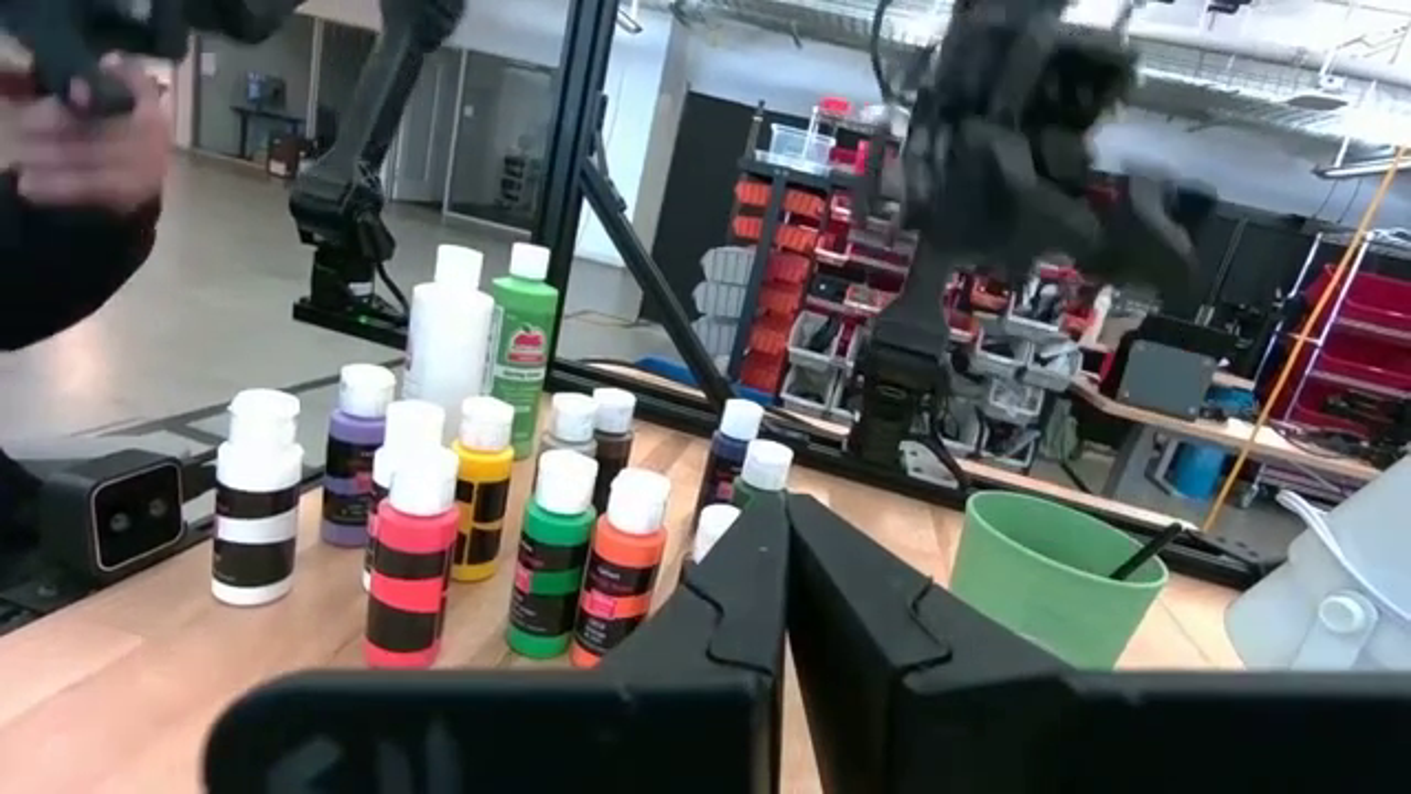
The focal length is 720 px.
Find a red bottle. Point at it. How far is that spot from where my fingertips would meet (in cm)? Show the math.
Where the fingertips would meet: at (782, 519), depth ≈ 10.9 cm
Red bottle: at (419, 514), depth ≈ 30.0 cm
Forward = object depth - fingertip depth = 30.0 - 10.9 = 19.1 cm
Right of the fingertips ≈ -13.3 cm
Down from the fingertips ≈ 3.1 cm
Distance = √(forward² + right² + down²) = √(19.1² + (-13.3)² + 3.1²) = 23.5 cm
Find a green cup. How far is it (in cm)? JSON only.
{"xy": [1081, 618], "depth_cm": 28.5}
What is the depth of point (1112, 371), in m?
1.77
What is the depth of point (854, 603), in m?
0.07
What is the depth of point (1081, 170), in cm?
34.3
